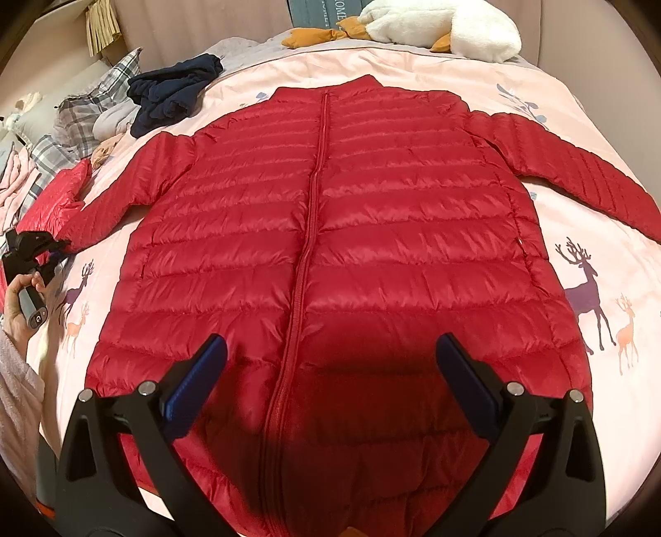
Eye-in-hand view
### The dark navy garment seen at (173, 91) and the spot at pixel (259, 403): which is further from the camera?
My answer is the dark navy garment seen at (173, 91).

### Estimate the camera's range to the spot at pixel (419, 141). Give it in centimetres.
Somewhere near 22.8 centimeters.

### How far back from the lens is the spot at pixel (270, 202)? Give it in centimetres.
I'd say 20.5 centimeters.

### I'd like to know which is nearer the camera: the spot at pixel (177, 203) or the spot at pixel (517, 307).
The closer one is the spot at pixel (517, 307).

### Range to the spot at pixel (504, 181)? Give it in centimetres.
Maybe 18.3 centimeters.

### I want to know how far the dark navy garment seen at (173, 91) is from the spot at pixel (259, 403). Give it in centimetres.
roughly 73.8 centimeters

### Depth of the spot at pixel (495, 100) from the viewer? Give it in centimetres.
I'd estimate 35.6 centimeters.

